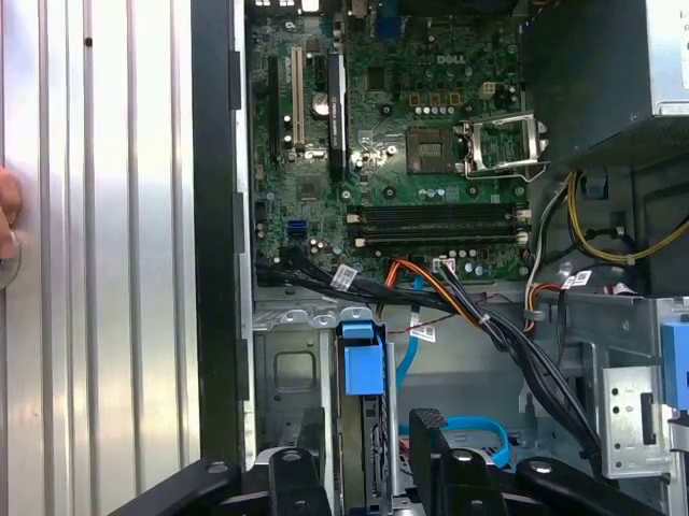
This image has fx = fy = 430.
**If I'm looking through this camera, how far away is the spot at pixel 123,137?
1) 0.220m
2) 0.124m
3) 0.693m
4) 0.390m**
4) 0.390m

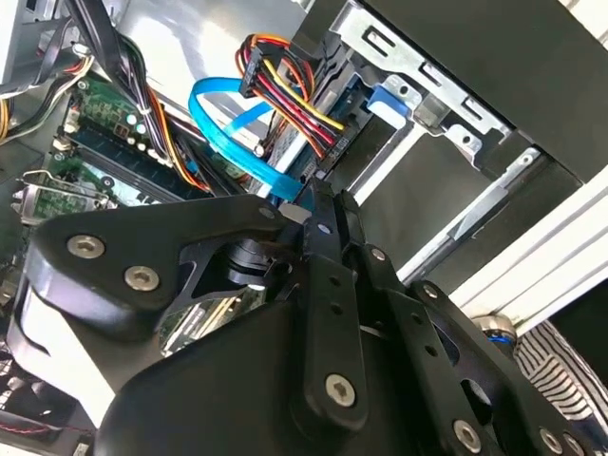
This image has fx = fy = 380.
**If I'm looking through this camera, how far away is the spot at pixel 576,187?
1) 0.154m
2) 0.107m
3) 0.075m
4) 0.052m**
1) 0.154m

